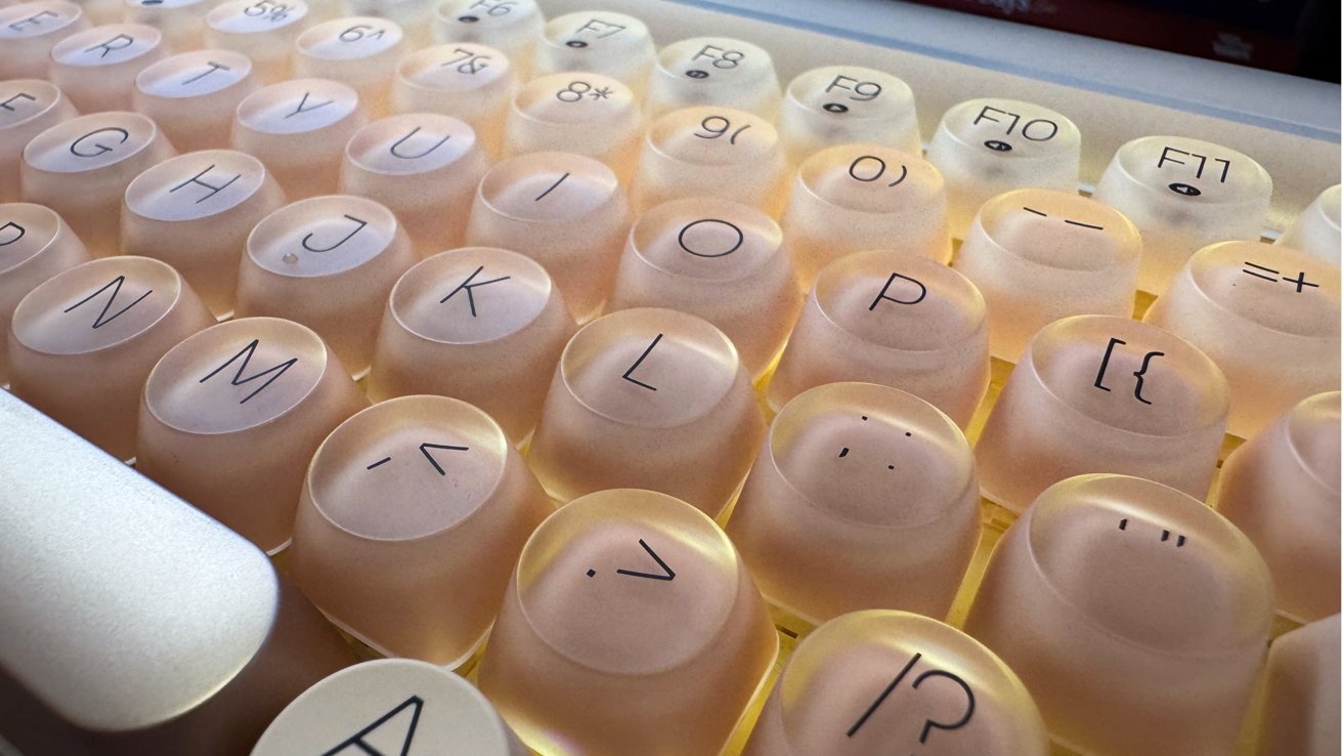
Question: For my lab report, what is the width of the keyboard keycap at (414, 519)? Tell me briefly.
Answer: Somewhere near 1.6 cm.

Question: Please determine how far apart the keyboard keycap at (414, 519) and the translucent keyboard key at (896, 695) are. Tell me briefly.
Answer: About 3.0 cm apart.

